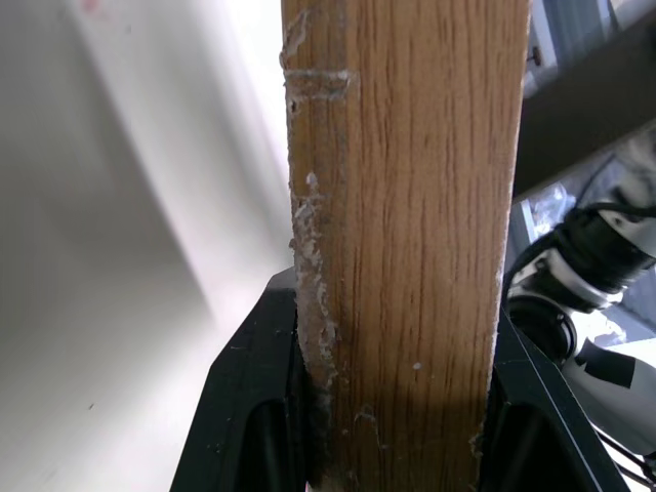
How far away from the viewer does the point at 354,300 sit? Measure in centimetres.
Answer: 5.9 centimetres
From where this photo was taken, how far away is the point at 415,386? Measure in centimetres.
Answer: 6.2 centimetres
Find the distance between the point at 154,282 and the point at 482,435. Measure in centimetres.
Answer: 12.6 centimetres
Looking at this photo, what's the depth of the point at 220,164? Measure in centimetres.
Answer: 21.9 centimetres
the depth at the point at 100,90? Measure in centimetres.
Answer: 15.0 centimetres
Is the camera closer to the point at 101,407 than to the point at 482,435?
Answer: No
Where along the depth axis is the point at 154,282, counting from the camera? Measure in centimetres.
Answer: 15.1 centimetres
Tell me the distance between the point at 100,90 and the point at 354,300. Measure in centimetres.
Answer: 14.3 centimetres
